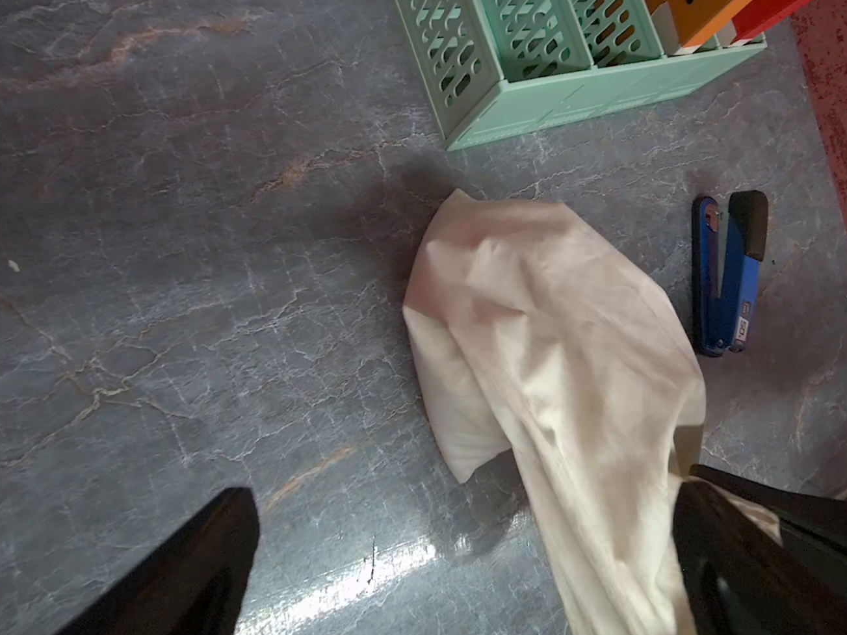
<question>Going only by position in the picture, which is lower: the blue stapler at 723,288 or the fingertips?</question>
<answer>the fingertips</answer>
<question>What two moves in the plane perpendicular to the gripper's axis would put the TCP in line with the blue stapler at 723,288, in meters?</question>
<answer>right: 0.248 / down: 0.127</answer>
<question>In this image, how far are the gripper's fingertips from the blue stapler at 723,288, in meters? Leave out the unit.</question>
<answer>0.410</answer>
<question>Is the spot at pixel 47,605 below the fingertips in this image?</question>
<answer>yes</answer>
